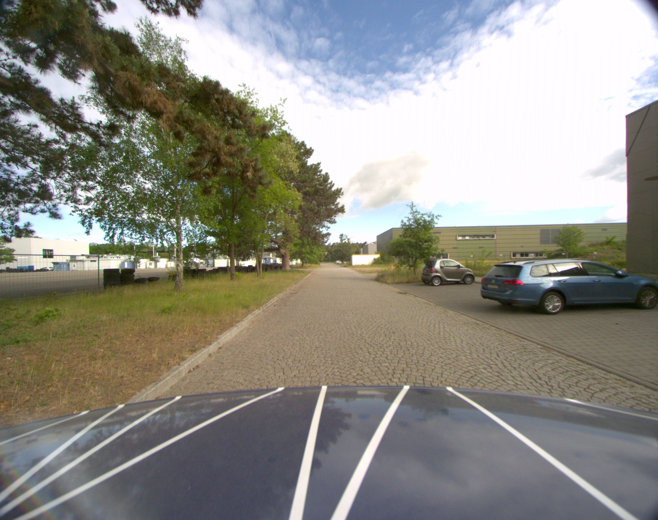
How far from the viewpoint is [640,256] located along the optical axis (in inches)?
591

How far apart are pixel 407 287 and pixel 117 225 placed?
48.3 feet

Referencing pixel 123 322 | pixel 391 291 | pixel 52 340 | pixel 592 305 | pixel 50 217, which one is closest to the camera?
pixel 52 340

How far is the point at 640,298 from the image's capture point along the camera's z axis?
667cm

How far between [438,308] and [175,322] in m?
8.20

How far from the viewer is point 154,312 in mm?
6259

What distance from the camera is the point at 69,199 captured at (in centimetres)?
710

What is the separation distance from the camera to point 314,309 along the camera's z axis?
835 cm

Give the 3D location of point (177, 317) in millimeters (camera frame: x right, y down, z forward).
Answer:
(-3458, 1317, 5475)

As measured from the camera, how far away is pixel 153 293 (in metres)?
10.4

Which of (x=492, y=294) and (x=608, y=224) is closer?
(x=492, y=294)

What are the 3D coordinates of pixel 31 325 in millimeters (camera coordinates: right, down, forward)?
(-6714, 1482, 5355)

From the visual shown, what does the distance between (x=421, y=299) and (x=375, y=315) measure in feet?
14.0

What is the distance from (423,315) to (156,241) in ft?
37.8

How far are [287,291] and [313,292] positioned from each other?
4.63 ft

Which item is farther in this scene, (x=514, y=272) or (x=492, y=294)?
(x=492, y=294)

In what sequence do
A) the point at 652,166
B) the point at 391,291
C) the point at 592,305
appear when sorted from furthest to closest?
the point at 652,166 > the point at 391,291 > the point at 592,305

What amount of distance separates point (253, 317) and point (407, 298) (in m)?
7.00

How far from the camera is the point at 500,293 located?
7.19 meters

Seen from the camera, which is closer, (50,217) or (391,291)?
(50,217)

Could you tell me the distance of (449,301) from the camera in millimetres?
9962

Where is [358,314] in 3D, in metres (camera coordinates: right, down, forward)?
(0.90, 1.68, 7.45)

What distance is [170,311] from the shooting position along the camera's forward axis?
238 inches
